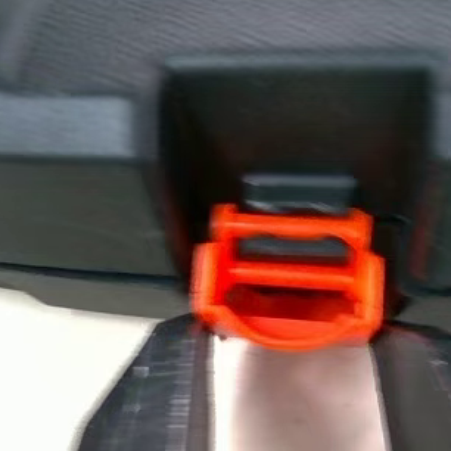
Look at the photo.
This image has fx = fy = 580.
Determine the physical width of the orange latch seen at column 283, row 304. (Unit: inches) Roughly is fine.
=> 1
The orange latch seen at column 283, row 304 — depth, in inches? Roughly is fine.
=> 4
